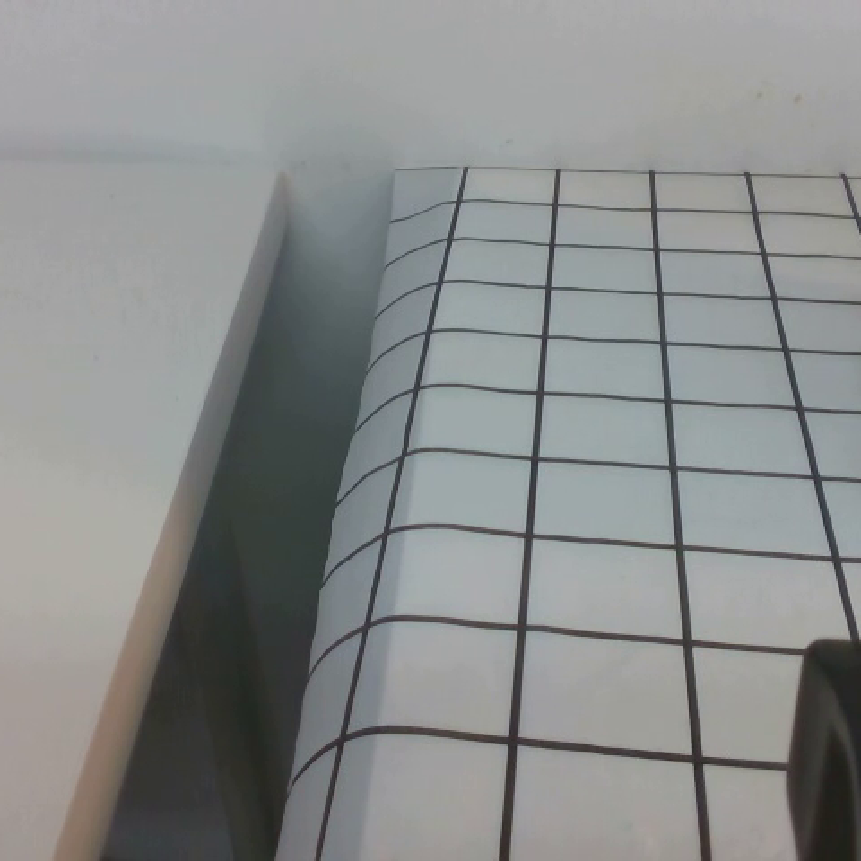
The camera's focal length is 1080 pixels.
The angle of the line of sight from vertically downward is 52 deg.
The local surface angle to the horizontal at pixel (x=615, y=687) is 0 deg.
